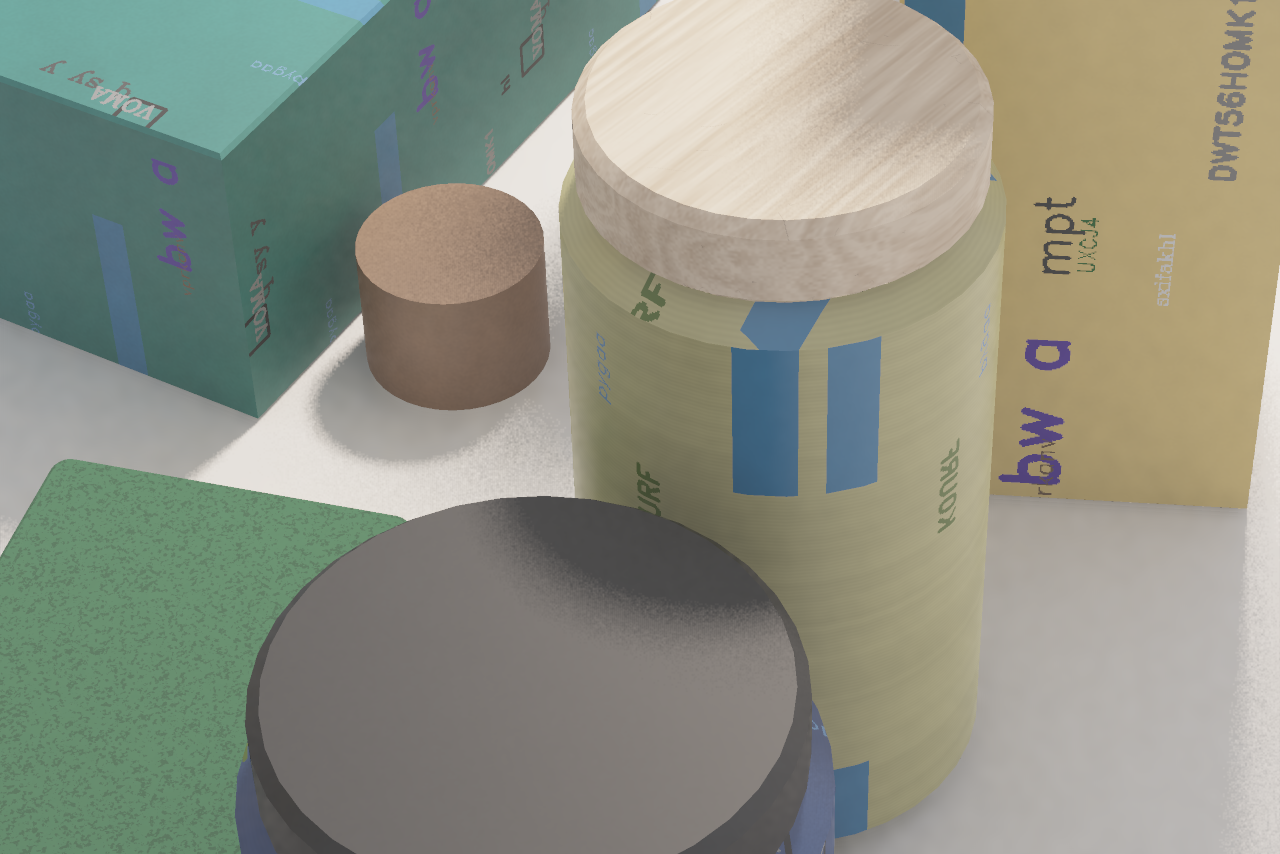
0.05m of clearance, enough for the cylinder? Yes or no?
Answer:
yes
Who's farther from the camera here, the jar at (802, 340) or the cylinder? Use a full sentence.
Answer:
Of the jar at (802, 340) and the cylinder, the more distant from the viewpoint is the cylinder.
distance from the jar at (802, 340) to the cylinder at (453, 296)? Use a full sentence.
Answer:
The straight-line distance between the jar at (802, 340) and the cylinder at (453, 296) is 0.16m.
